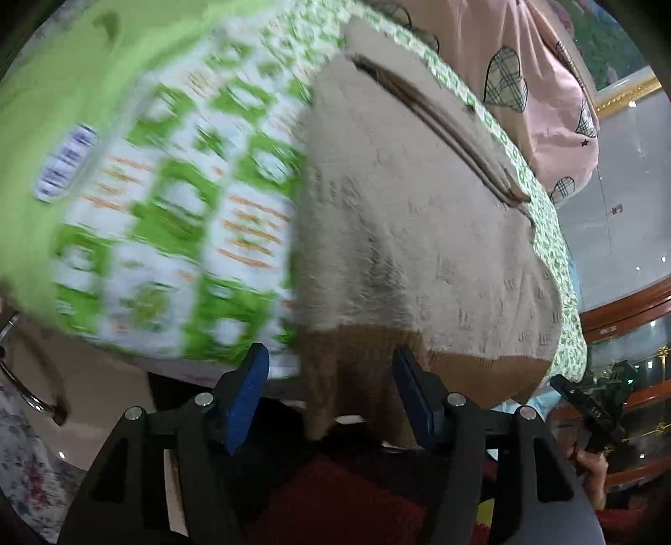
Pixel (x=344, y=284) — depth? Use metres. -> 0.137
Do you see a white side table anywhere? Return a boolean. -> false
Roughly how much farther back than pixel (x=355, y=314) is the beige sweater located at (x=419, y=234)? Use metres. Answer 'NOT_FOUND' if you can't see it. -> 0.050
